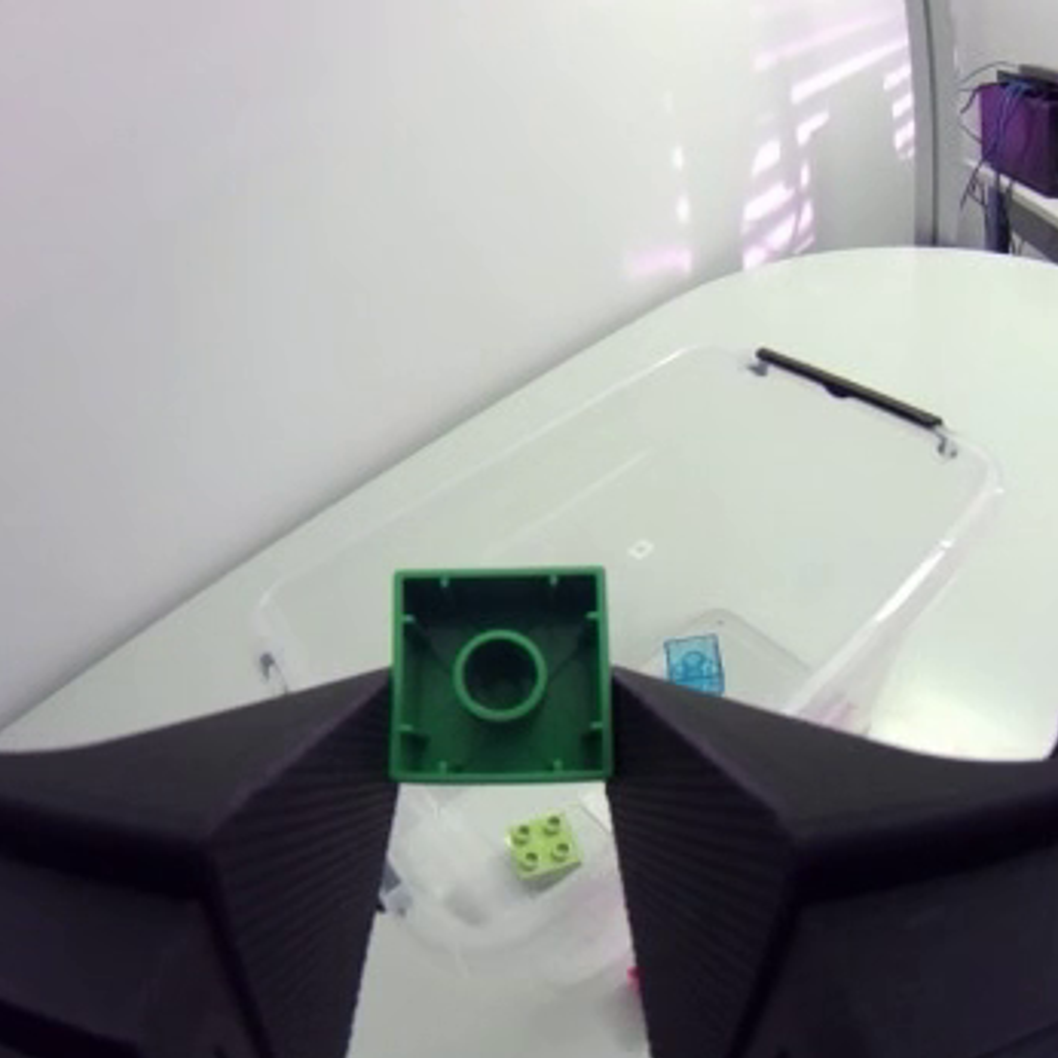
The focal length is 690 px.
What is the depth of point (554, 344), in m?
0.753
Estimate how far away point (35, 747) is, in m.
0.465
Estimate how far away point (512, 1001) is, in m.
0.272
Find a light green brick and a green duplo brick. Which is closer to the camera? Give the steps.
Light green brick: at (542, 848), depth ≈ 31.7 cm
Green duplo brick: at (503, 671), depth ≈ 10.7 cm
Compare the depths: 10.7 < 31.7
Closer: green duplo brick
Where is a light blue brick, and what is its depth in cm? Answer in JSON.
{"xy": [698, 662], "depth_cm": 38.1}
